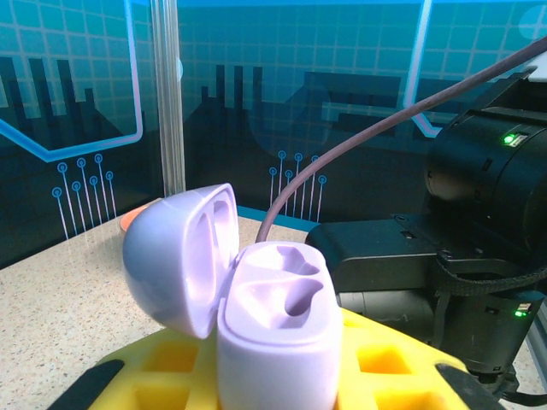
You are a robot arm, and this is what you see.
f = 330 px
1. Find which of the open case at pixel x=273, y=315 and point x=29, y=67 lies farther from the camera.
point x=29, y=67
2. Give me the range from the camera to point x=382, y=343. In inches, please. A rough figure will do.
3
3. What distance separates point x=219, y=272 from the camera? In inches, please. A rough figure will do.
3
